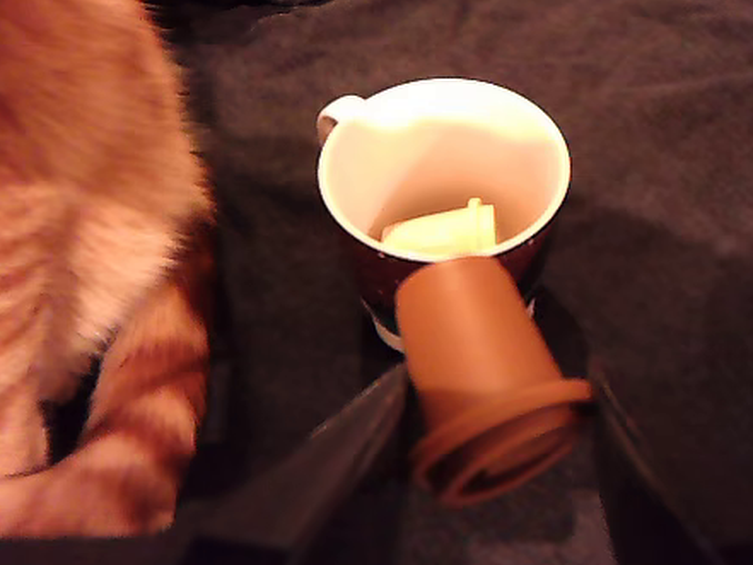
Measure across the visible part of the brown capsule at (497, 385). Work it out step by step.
Actual span ≈ 3.9 cm
Opposite edges: (483, 256), (509, 489)
Span in pixels = sqrt((509 - 483)^2 + (489 - 256)^2) = 234 px
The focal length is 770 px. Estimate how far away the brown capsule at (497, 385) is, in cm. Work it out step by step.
Depth = focal length * actual span / span in pixels = 770 * 3.9 / 234 = 12.8 cm
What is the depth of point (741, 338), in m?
0.295
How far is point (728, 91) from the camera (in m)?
0.375
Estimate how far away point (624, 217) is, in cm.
33.2
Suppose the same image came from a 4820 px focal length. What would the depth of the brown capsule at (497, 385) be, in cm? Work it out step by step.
Depth = focal length * actual span / span in pixels = 4820 * 3.9 / 234 = 80.3 cm
